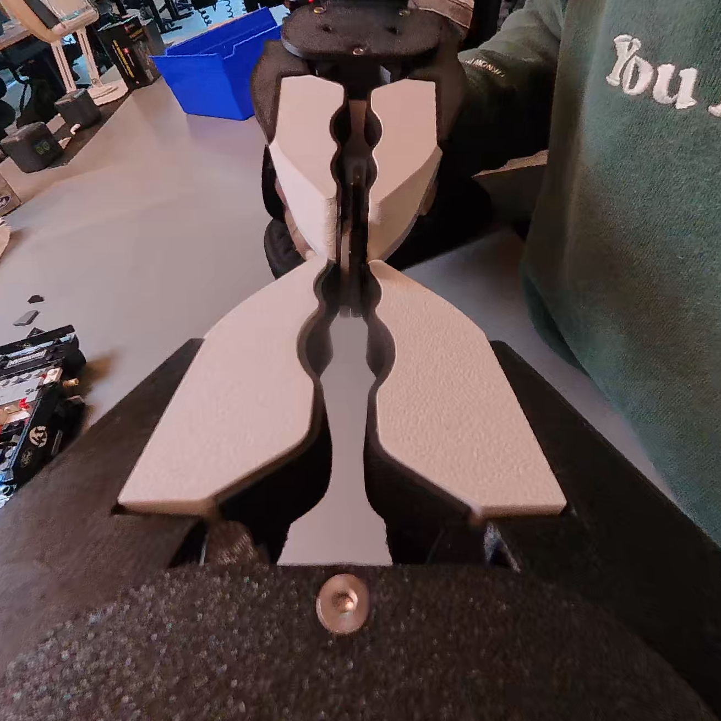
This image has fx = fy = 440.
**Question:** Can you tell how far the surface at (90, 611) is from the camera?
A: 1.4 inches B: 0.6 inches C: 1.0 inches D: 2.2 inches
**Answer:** D: 2.2 inches

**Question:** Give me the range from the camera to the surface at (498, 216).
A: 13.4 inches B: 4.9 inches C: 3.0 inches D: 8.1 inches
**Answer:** A: 13.4 inches

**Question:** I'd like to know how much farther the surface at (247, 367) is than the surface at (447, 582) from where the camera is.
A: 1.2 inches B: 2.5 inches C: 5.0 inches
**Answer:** A: 1.2 inches

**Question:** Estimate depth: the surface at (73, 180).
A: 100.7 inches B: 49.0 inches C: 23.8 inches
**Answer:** C: 23.8 inches

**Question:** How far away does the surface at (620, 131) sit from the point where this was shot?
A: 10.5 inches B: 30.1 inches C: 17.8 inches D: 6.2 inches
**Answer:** D: 6.2 inches

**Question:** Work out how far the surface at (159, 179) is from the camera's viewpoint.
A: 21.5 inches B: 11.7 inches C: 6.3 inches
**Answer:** A: 21.5 inches

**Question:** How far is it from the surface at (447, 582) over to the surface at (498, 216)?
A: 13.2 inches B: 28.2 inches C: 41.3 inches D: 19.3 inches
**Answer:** A: 13.2 inches

